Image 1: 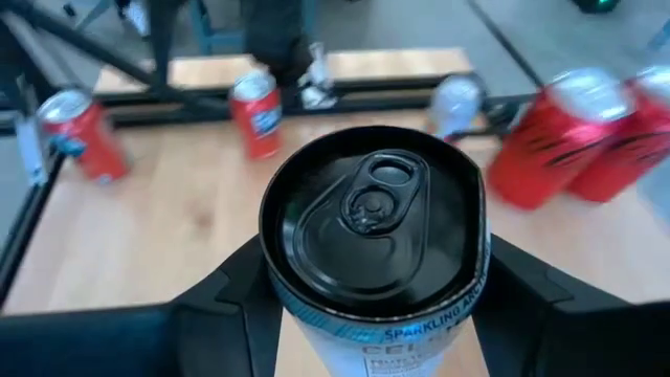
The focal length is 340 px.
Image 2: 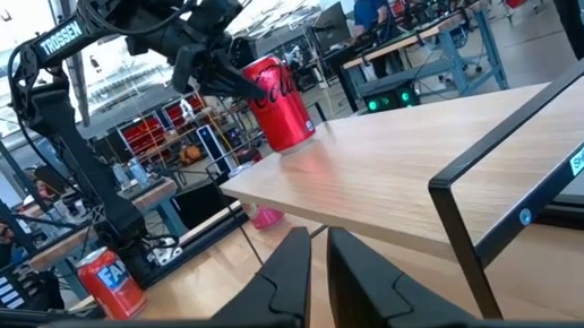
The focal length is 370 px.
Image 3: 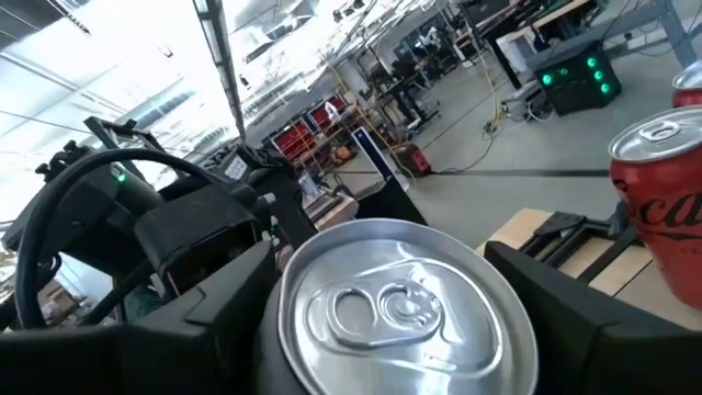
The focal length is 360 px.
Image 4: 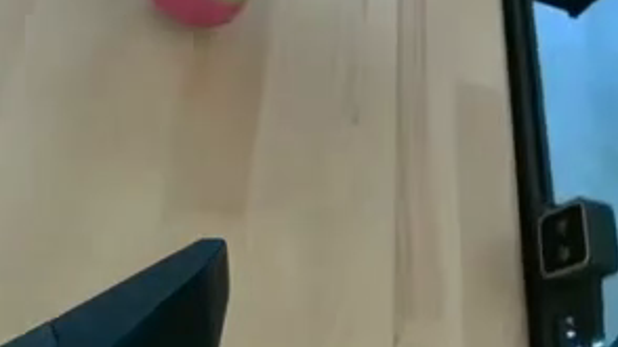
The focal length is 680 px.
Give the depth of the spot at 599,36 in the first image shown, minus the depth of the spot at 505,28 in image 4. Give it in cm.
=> 192.2 centimetres
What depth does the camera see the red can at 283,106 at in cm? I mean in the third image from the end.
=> roughly 47.6 centimetres
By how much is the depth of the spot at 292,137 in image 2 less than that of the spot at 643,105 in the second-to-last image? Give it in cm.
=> 195.5 centimetres
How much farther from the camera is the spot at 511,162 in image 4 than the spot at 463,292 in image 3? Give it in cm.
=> 39.7 centimetres
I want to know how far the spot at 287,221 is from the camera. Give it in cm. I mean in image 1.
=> roughly 8.8 centimetres
